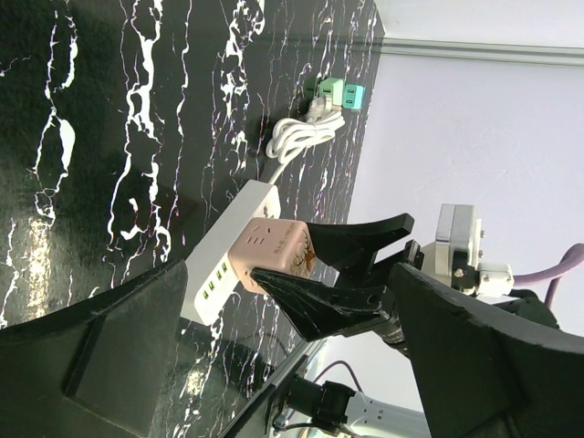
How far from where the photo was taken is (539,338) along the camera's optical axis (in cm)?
7.0

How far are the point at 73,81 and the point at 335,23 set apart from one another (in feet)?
1.433

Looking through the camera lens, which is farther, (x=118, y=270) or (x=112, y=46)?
(x=118, y=270)

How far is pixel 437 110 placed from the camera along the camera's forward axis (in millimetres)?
850

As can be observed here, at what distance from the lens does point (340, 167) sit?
29.00 inches

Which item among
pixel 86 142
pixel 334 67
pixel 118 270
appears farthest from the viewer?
pixel 334 67

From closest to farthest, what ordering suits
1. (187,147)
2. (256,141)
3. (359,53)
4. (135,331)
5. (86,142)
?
1. (135,331)
2. (86,142)
3. (187,147)
4. (256,141)
5. (359,53)

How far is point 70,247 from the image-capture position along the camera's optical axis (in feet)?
0.687

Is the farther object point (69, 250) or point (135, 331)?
point (69, 250)

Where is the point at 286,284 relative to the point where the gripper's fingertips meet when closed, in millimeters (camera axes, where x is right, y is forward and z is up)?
(-4, 146, -32)

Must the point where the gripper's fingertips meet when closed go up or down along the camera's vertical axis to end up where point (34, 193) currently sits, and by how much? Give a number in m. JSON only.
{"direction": "up", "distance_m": 0.034}

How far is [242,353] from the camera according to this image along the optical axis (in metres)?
0.485

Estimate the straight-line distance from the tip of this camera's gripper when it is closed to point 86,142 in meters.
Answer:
0.145

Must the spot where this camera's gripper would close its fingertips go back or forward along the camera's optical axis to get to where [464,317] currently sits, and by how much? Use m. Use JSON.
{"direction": "back", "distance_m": 0.061}

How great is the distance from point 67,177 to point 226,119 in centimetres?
16.1

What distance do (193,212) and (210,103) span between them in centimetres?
9.4

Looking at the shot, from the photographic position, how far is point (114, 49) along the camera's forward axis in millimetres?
206

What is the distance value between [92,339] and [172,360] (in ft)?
0.938

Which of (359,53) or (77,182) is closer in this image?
(77,182)

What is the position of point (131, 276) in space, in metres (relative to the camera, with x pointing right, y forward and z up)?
(-0.119, 0.261, -0.040)

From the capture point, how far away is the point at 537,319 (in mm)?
258

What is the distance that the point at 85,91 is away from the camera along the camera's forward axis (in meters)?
0.196

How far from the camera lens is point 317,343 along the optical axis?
2.975 ft

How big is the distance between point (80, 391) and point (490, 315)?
3.81 inches

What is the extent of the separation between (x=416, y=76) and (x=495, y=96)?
0.185 metres

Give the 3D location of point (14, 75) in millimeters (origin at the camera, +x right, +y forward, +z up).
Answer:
(-129, 163, 68)

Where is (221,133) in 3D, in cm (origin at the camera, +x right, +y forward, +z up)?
(-6.6, 32.3, 8.1)
